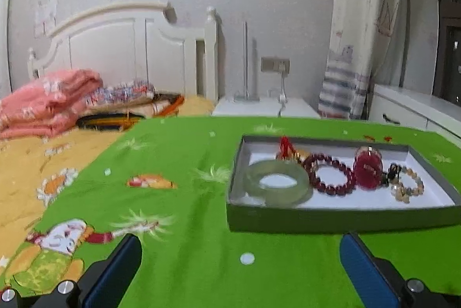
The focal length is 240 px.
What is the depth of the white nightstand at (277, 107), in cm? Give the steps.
Physical size ≈ 50.7 cm
Edge pixels: (216, 106), (311, 108)
Size in pixels = √((311 - 216)² + (108 - 106)²) = 95 px
Distance from the camera = focal length · physical size / size in pixels = 240 · 50.7 / 95 = 128.1 cm
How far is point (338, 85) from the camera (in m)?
1.083
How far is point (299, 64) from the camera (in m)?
1.349
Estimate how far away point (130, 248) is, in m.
0.097
